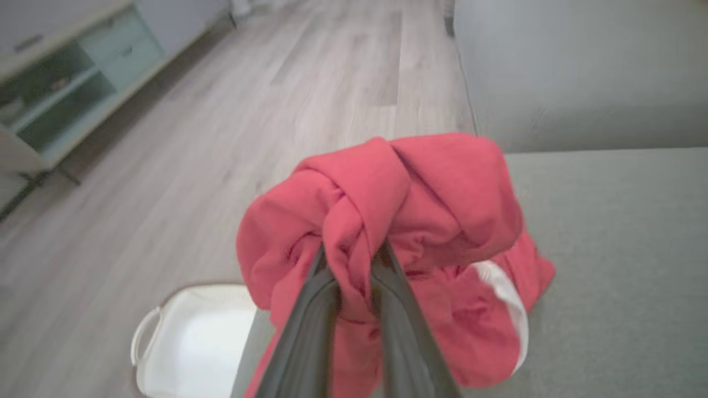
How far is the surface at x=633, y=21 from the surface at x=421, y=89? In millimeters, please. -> 735 mm.
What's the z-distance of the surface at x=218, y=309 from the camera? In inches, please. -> 24.8 in.
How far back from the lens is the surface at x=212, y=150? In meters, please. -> 1.216 m.
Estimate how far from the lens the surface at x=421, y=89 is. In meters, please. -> 1.210 m.
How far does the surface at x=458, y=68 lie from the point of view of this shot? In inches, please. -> 49.8 in.
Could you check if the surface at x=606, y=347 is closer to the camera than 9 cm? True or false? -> False.
